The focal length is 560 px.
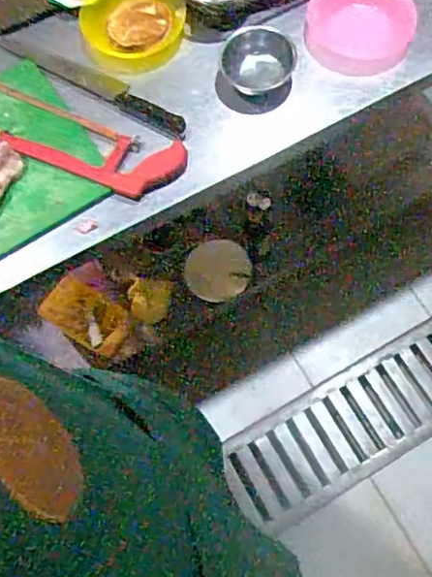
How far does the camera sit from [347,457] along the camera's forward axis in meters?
1.461

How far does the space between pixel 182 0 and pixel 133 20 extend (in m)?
0.088

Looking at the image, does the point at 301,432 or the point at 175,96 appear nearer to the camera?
the point at 175,96

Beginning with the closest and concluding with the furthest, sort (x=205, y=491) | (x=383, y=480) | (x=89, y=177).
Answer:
(x=205, y=491) < (x=89, y=177) < (x=383, y=480)

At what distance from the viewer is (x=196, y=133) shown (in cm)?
88.5

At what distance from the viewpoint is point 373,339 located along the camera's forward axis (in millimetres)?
1569

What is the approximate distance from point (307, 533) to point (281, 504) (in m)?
0.097

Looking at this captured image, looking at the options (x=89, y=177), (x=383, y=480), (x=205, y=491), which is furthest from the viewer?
(x=383, y=480)

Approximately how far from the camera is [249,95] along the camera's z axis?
88.5 centimetres

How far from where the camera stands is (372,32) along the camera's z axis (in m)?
0.898

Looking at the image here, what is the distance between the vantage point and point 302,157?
88.8 centimetres

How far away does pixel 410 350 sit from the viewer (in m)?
1.548

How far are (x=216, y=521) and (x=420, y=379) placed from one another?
1.001m

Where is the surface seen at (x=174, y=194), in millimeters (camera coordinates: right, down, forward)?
(-60, -140, 850)

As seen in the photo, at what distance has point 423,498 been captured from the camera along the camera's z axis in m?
1.387

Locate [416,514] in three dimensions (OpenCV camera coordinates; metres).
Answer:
(0.504, 0.569, 1.370)

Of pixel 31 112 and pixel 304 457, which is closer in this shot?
pixel 31 112

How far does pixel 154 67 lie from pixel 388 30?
0.383 m

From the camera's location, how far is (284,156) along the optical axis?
0.884 metres

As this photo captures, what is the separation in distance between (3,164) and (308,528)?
3.644ft

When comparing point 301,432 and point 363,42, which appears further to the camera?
point 301,432

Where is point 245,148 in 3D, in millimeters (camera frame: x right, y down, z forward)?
(47, -218, 884)

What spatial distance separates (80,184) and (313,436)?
3.145 feet
